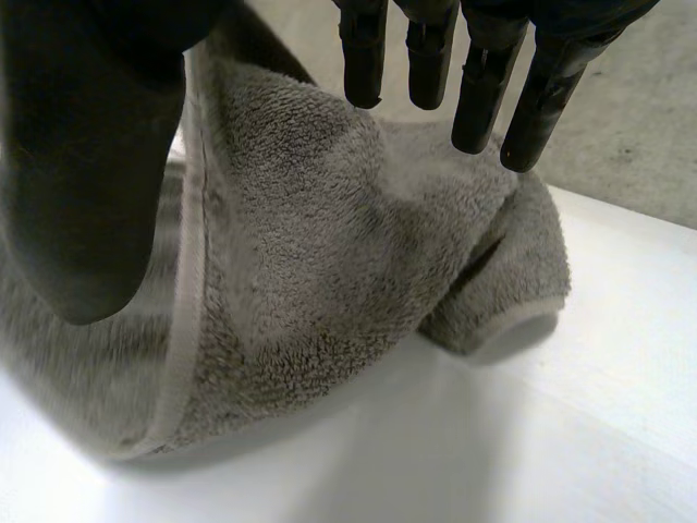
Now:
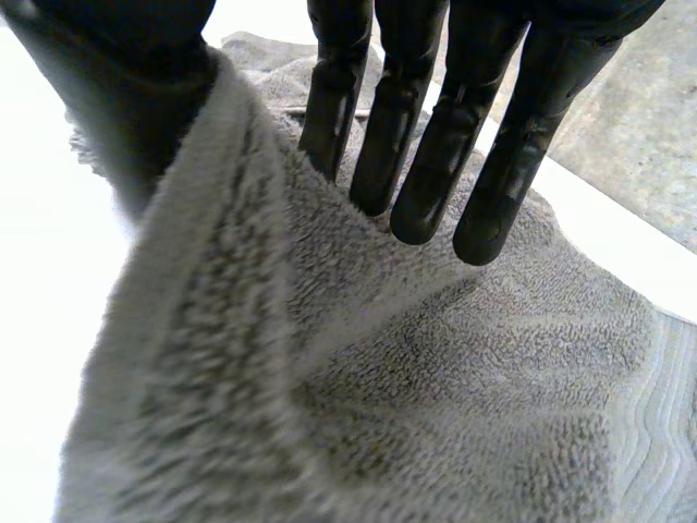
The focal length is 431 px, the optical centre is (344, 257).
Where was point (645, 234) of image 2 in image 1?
[573, 200]
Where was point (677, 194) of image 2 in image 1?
[586, 162]
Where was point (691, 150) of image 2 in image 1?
[582, 126]
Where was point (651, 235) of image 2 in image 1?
[578, 200]
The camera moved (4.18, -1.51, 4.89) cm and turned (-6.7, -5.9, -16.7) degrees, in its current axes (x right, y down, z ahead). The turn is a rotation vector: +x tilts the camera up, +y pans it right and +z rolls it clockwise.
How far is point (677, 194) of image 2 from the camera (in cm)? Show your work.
Same point in image 1: (586, 162)
Lens distortion: small
With the camera's turn undone = (586, 162) rotated by (6.7, 5.9, 16.7) degrees = (682, 188)
Disparity in y = 188 - 194 = -6 px, too small to triangulate
Estimated depth ≈ 54.0 cm
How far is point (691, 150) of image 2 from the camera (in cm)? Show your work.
Same point in image 1: (582, 126)
Lens distortion: small
With the camera's turn undone = (582, 126) rotated by (6.7, 5.9, 16.7) degrees = (692, 148)
Disparity in y = 148 - 150 = -2 px, too small to triangulate
Estimated depth ≈ 52.4 cm
